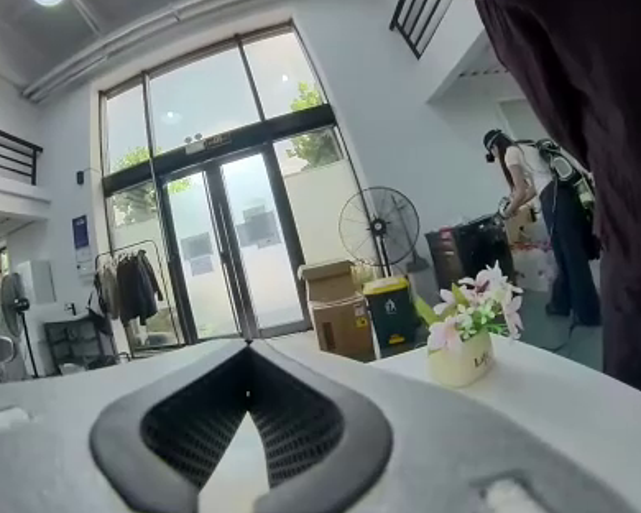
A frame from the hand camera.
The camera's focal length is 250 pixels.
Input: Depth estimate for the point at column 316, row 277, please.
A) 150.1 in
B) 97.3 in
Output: B) 97.3 in
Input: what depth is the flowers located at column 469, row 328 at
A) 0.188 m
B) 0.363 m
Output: B) 0.363 m
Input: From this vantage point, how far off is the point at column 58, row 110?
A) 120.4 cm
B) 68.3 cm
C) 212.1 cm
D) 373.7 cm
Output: C) 212.1 cm
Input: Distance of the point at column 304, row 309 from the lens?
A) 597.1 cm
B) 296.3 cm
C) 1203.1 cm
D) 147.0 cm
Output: B) 296.3 cm
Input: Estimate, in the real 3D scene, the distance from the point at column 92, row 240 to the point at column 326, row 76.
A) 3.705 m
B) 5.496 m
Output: A) 3.705 m
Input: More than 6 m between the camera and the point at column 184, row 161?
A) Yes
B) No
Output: B) No
